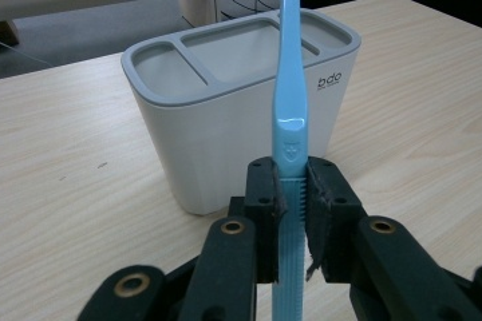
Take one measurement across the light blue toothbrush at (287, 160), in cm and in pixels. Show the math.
Actual size ≈ 1.0 cm
Opposite edges: (275, 160), (307, 160)
Size in the image = 307 - 275 = 32 px
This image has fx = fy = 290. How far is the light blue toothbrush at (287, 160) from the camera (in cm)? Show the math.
Distance = focal length · actual size / size in the image = 290 · 1.0 / 32 = 9.1 cm
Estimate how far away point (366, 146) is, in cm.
29.0
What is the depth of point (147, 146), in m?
0.28
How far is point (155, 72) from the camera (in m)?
0.20
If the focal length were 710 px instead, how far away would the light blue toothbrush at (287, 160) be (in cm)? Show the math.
Distance = focal length · actual size / size in the image = 710 · 1.0 / 32 = 22.2 cm
